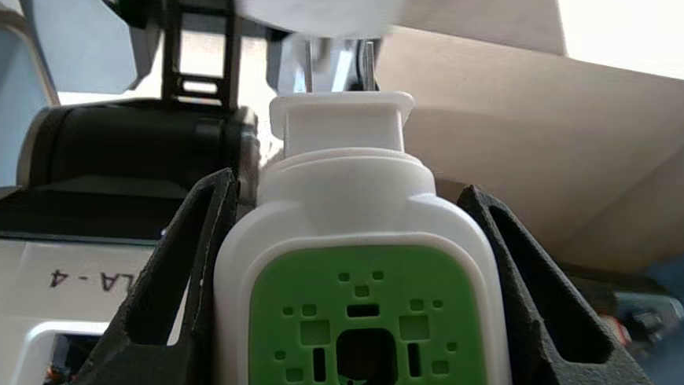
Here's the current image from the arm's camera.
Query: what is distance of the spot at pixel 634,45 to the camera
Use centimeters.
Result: About 22.3 centimeters.
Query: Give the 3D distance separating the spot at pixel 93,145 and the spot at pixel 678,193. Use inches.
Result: About 56.5 inches.
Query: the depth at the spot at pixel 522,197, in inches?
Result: About 61.2 inches.
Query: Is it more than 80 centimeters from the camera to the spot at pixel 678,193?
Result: Yes.
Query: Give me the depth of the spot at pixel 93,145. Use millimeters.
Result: About 376 millimeters.
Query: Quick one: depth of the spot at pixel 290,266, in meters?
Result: About 0.083 meters.
